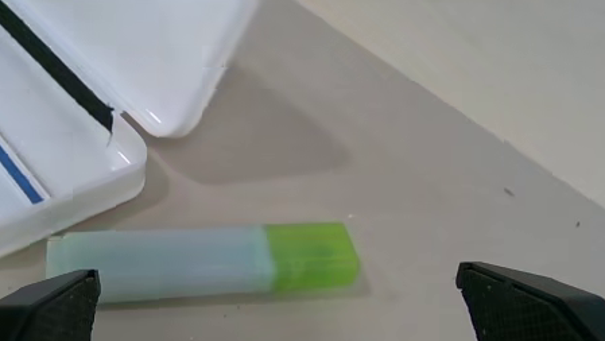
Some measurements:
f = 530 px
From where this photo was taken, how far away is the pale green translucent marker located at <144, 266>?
17.7 centimetres

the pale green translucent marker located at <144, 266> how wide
2.4 centimetres

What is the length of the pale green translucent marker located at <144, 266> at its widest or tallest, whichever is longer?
10.8 centimetres

